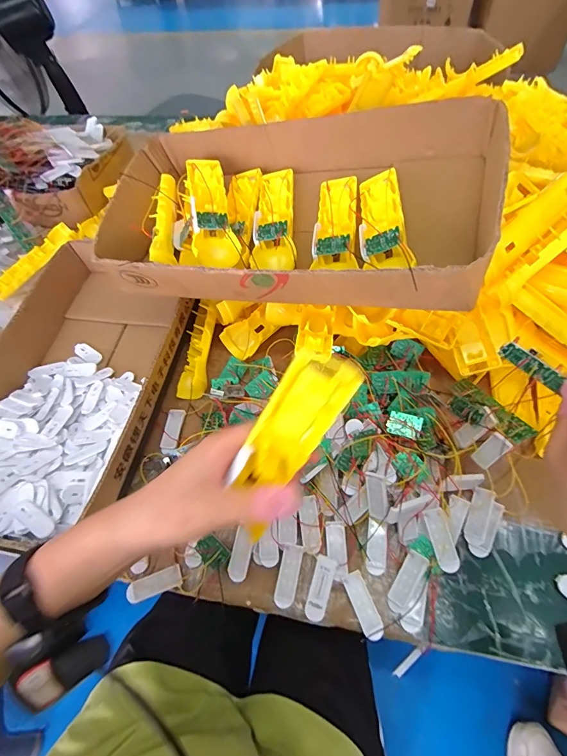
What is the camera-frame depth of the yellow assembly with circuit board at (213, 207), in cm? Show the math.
Edges: (210, 160), (217, 268)
Physical size across the view ≈ 12.9 cm
Size in the image = √((217 − 210)² + (268 − 160)²) = 108 px
Focal length ≈ 380 px
Distance = focal length × physical size / size in the image = 380 × 12.9 / 108 = 45.4 cm
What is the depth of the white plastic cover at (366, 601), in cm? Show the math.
Edges: (349, 573), (377, 641)
Physical size across the view ≈ 7.2 cm
Size in the image = √((377 − 349)² + (641 − 573)²) = 74 px
Distance = focal length × physical size / size in the image = 380 × 7.2 / 74 = 37.0 cm
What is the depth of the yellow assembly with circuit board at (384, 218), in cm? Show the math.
Edges: (370, 177), (391, 268)
Physical size across the view ≈ 10.0 cm
Size in the image = √((391 − 370)² + (268 − 177)²) = 93 px
Distance = focal length × physical size / size in the image = 380 × 10.0 / 93 = 40.9 cm
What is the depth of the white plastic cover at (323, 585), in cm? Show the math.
Edges: (328, 557), (311, 622)
Physical size across the view ≈ 6.7 cm
Size in the image = √((328 − 311)² + (622 − 557)²) = 67 px
Distance = focal length × physical size / size in the image = 380 × 6.7 / 67 = 38.0 cm
